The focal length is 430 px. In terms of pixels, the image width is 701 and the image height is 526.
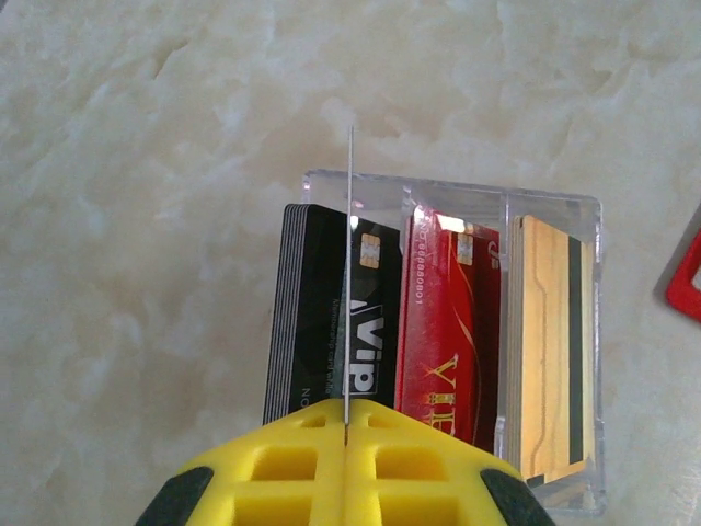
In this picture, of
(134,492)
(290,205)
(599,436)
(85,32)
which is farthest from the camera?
(85,32)

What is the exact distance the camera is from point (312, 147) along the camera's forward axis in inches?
8.36

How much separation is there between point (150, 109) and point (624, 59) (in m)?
0.237

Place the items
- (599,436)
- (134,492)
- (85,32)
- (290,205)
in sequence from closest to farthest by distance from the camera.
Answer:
(290,205) → (599,436) → (134,492) → (85,32)

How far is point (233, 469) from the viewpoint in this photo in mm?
64

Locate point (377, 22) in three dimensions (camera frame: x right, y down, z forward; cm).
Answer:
(1.7, -12.5, 21.9)

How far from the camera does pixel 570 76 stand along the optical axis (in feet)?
0.661

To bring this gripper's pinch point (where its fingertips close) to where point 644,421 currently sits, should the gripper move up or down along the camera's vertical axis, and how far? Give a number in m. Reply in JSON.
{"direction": "down", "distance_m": 0.029}

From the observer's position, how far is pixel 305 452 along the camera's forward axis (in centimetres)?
7.1

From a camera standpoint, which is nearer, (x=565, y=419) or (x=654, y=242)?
(x=565, y=419)

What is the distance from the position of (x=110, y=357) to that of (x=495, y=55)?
23.8 centimetres

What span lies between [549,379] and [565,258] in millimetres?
47

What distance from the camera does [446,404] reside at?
142 mm

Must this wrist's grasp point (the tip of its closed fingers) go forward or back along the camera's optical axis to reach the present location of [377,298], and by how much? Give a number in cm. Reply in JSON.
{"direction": "forward", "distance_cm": 5.1}

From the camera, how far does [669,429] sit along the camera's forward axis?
0.563ft

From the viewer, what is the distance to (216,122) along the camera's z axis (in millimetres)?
222

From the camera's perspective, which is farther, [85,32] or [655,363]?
[85,32]

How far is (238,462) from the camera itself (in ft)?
0.216

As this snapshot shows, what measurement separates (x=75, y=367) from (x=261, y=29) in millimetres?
198

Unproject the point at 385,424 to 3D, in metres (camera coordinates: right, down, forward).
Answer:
(0.008, 0.029, 0.080)

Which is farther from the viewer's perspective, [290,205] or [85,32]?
[85,32]

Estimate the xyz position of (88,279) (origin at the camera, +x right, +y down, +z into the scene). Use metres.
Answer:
(-0.129, 0.007, 0.216)

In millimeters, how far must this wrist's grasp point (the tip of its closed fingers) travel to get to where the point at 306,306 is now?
42

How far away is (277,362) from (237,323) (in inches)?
3.31

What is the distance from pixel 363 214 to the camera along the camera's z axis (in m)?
0.147

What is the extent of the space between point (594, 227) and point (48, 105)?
0.930ft

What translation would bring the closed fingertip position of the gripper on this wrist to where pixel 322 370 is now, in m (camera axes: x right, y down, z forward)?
(-0.007, -0.003, 0.035)
